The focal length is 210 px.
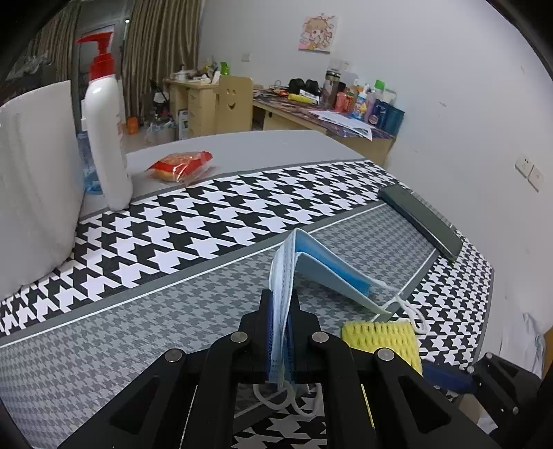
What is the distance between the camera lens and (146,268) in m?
0.148

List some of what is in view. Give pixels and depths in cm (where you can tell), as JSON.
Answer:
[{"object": "white pump bottle", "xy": [107, 138]}, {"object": "yellow foam net sleeve", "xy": [384, 338]}, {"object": "large white foam block", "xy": [35, 190]}, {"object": "red snack packet", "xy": [180, 166], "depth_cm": 22.3}, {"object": "grey houndstooth mat", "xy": [138, 328], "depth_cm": 11.4}, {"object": "dark phone", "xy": [422, 221], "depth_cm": 25.5}]

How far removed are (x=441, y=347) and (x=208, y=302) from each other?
20.9 centimetres

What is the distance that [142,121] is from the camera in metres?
2.306

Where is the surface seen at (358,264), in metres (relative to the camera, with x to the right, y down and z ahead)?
(0.077, 0.022, 0.193)

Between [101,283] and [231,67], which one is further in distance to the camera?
[231,67]

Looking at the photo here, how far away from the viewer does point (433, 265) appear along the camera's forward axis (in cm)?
21.3

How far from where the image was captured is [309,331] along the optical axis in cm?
8.5

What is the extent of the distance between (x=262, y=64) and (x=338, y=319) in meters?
1.991

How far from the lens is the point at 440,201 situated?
2.615ft

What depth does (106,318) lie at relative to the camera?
0.110 meters

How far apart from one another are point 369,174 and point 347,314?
0.298 meters

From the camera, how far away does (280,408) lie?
0.321ft

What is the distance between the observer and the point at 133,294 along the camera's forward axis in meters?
0.130

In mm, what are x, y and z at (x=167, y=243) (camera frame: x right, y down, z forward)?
(-98, 2, 170)

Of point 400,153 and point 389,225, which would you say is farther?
point 400,153

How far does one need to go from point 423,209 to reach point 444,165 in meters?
0.749

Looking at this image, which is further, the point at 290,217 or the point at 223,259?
the point at 290,217
